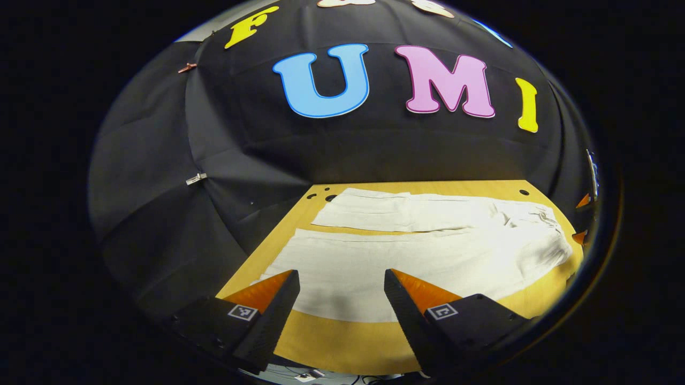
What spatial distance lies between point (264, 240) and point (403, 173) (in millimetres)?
539

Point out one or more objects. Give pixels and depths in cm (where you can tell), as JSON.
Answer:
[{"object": "gathered waist", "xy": [551, 235]}, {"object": "cuffs", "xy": [332, 214], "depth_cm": 55.0}, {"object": "wooden table", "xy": [342, 342]}]

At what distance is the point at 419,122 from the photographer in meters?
0.44

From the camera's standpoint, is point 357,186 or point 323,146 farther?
point 357,186

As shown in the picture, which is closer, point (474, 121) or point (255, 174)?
point (474, 121)

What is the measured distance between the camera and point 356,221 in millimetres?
500

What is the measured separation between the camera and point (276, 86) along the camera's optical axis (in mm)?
430

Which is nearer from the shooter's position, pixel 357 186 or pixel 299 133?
pixel 299 133

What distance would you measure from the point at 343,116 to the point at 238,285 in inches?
23.63

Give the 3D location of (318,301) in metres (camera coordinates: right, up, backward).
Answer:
(-0.043, -0.231, -0.268)

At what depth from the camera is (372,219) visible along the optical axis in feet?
1.62

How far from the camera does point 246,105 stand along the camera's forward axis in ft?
1.60

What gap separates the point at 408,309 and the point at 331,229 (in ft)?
1.33

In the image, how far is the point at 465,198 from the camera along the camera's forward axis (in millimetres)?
474

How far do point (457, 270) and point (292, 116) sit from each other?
2.209ft

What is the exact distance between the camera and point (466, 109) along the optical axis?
0.36 meters

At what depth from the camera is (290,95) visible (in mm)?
443

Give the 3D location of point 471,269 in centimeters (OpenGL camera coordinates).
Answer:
(28.0, -18.0, -25.4)
